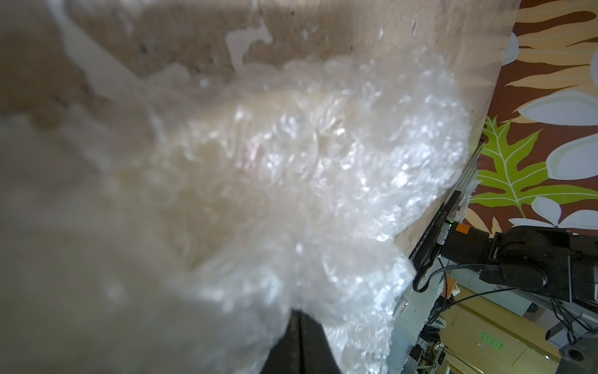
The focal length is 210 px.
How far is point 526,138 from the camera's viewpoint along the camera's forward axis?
46.4 centimetres

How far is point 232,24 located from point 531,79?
640 millimetres

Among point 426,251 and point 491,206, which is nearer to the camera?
point 426,251

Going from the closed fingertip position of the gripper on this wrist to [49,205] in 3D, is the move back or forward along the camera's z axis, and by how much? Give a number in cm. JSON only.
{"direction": "back", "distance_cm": 5.2}

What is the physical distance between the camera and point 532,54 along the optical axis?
16.26 inches

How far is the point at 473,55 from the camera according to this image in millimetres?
232

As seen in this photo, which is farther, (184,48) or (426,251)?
(426,251)

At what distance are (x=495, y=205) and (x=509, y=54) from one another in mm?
339

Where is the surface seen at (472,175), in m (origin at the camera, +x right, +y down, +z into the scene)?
(0.428, -0.020, 0.512)

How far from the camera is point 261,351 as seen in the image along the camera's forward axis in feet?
0.224

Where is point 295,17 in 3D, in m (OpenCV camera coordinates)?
(-0.001, -0.049, 0.066)

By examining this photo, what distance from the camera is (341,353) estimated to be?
0.109 metres

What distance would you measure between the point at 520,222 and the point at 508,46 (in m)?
0.393

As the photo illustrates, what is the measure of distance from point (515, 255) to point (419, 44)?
1.058 feet

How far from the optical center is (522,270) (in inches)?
10.79

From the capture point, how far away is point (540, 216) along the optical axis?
49.8cm

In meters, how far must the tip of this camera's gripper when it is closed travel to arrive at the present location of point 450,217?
0.379

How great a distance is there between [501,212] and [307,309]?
712 mm

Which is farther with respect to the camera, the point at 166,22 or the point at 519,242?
the point at 519,242

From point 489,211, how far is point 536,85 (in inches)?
11.68

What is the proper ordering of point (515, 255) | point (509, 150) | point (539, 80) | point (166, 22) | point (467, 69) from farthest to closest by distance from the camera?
point (509, 150)
point (539, 80)
point (515, 255)
point (467, 69)
point (166, 22)

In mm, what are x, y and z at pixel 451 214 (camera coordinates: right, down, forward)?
(271, 49, 368)

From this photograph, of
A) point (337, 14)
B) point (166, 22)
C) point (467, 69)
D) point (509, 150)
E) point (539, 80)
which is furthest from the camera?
point (509, 150)

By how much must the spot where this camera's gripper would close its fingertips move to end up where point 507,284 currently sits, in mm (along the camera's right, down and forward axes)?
(294, 82, 198)

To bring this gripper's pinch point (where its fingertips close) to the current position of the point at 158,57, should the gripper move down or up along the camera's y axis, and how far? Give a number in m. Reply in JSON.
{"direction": "up", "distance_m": 0.077}

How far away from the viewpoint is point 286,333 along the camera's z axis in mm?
67

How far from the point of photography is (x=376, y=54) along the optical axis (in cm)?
9.8
